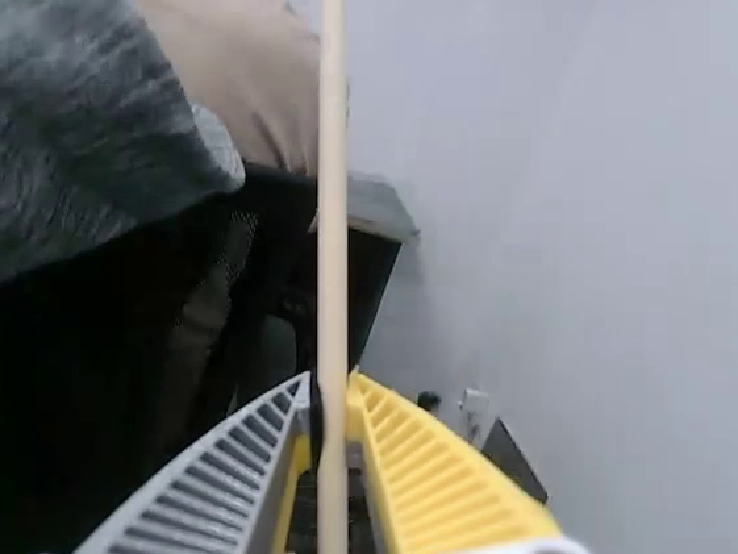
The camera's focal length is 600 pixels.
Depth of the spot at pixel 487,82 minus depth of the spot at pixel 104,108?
1177 millimetres

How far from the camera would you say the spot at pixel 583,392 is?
1094 millimetres

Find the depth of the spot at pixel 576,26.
1349 millimetres

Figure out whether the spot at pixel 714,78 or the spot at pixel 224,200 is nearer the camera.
The spot at pixel 224,200

